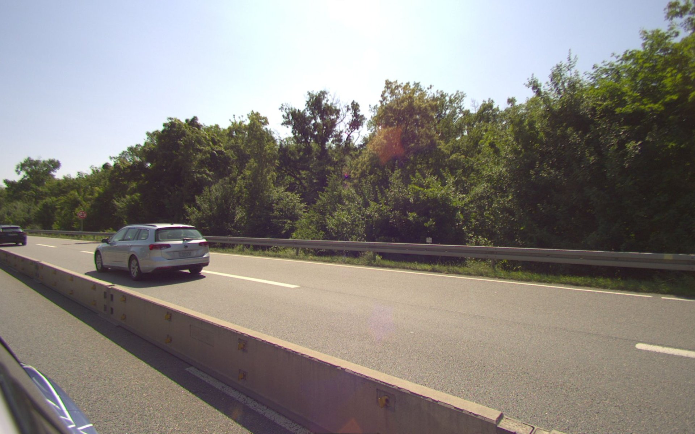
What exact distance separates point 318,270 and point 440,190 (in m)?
5.71

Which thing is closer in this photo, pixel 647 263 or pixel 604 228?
pixel 647 263

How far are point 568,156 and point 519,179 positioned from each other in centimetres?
148

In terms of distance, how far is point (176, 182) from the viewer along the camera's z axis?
35103 mm

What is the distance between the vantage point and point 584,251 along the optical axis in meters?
8.18

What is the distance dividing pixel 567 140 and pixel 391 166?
8501mm

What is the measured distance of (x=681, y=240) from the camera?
8.60m

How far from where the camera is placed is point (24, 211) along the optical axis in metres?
64.3

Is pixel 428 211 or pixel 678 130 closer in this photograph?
pixel 678 130

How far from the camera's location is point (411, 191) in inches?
610

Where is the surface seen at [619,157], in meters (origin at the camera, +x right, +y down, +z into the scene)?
(6.96, -1.41, 9.05)

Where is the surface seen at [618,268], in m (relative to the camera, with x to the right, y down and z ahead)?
(7.23, 1.34, 9.43)

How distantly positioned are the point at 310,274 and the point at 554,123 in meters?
8.65

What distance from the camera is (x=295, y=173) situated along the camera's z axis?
35156 millimetres

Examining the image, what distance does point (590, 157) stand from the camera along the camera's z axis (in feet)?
30.6

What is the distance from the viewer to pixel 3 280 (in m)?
9.93

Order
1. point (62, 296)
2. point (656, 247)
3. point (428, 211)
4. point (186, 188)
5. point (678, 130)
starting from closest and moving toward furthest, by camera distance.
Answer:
point (62, 296)
point (656, 247)
point (678, 130)
point (428, 211)
point (186, 188)

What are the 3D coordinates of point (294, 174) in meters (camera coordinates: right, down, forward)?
(-4.62, -3.91, 35.36)

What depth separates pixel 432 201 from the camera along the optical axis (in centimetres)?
1437

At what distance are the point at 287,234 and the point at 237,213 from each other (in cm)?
529

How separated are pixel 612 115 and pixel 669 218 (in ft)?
10.5

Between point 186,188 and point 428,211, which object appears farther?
point 186,188

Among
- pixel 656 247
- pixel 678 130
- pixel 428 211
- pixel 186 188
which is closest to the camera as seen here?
pixel 656 247
